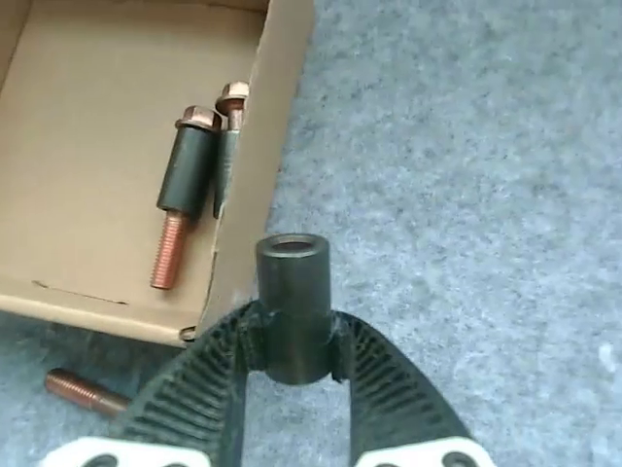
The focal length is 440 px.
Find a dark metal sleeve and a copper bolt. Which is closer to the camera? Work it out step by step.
Dark metal sleeve: at (293, 262), depth ≈ 9.7 cm
Copper bolt: at (91, 396), depth ≈ 17.3 cm
Depths: 9.7 < 17.3
Answer: dark metal sleeve
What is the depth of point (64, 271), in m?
0.19
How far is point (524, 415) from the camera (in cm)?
15.3
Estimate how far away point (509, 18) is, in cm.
18.3
